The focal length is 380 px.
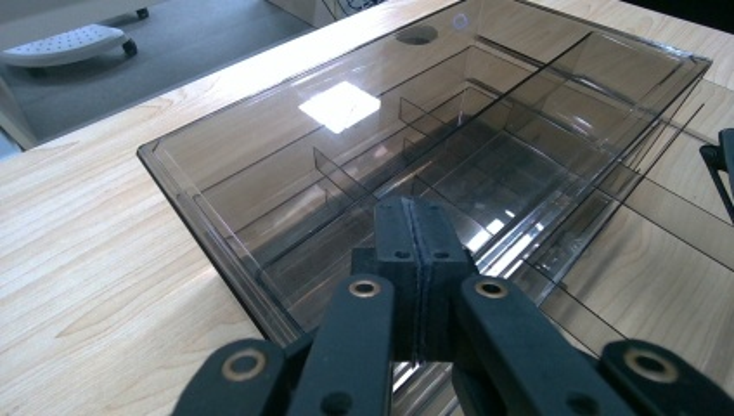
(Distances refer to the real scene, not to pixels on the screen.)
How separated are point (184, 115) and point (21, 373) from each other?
21.3 cm

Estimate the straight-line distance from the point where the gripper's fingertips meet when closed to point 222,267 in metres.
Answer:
0.053

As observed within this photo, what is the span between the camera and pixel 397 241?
0.088 meters

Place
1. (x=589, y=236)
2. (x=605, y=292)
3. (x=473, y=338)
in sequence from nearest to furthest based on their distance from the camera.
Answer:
(x=473, y=338), (x=605, y=292), (x=589, y=236)

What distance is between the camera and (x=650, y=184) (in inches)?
10.60

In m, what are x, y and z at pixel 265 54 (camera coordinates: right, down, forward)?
(-0.105, -0.158, 0.387)

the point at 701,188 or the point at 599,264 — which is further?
the point at 701,188

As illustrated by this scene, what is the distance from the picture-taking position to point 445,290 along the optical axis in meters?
0.080

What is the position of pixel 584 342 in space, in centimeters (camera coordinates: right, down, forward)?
(11.6, 7.2, 19.9)

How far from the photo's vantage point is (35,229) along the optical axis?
0.248 meters

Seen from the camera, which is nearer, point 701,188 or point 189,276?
point 189,276

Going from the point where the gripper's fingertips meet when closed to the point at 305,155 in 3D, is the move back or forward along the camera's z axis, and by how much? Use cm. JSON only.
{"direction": "forward", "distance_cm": 9.6}

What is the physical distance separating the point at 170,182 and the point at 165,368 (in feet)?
0.367

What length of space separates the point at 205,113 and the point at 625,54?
30.8cm

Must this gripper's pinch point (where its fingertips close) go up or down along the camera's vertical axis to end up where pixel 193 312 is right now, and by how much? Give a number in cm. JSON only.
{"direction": "down", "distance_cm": 5.1}

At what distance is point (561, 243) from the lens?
23.6 centimetres

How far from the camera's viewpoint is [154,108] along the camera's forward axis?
0.331 m

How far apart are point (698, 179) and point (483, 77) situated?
0.173m

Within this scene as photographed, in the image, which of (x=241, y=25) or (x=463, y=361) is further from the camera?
(x=241, y=25)

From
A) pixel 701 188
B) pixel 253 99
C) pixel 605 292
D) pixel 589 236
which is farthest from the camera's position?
pixel 701 188

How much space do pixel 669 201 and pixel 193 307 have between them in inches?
12.53

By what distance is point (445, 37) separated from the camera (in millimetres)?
241

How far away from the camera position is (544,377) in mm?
50

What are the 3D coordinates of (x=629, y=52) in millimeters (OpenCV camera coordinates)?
(138, -82, 196)

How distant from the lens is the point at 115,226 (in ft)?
0.818

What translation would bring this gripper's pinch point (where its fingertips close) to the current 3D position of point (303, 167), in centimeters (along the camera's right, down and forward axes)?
(-4.6, -3.1, 10.0)

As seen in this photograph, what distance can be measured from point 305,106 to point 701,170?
0.294 meters
